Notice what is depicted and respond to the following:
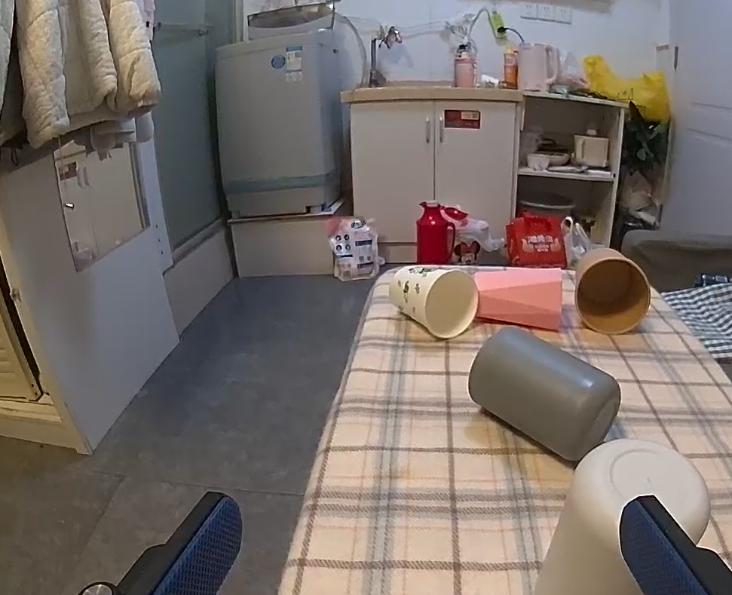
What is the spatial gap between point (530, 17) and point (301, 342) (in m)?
1.882

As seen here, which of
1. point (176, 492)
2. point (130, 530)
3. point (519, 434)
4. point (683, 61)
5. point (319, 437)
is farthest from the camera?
point (683, 61)

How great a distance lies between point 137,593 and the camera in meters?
0.064

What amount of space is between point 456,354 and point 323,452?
0.178m

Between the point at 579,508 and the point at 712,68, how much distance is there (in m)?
2.104

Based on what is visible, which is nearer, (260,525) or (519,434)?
(519,434)

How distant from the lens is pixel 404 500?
287 millimetres

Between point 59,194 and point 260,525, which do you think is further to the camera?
point 59,194

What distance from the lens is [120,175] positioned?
1.257 m

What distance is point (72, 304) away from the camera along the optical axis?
1049 millimetres

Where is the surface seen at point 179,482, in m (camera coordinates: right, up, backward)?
(-0.460, -0.418, -0.983)

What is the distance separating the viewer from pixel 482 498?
28.1cm

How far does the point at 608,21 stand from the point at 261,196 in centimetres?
190.4

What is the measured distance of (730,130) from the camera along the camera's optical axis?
4.279 feet

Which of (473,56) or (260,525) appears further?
(473,56)

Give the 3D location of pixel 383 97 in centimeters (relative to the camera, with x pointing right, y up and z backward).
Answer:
(5.0, 84.5, -183.4)

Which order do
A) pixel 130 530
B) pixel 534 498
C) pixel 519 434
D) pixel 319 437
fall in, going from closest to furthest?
pixel 534 498 → pixel 519 434 → pixel 130 530 → pixel 319 437

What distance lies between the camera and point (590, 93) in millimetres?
1803

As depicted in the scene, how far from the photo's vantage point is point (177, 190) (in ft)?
5.497

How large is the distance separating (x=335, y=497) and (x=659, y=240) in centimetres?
107.1

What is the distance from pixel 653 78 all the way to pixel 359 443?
2.177 meters

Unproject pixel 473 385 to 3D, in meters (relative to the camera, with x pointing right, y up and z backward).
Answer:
(0.082, -0.067, -0.343)

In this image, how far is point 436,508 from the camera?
0.277 meters
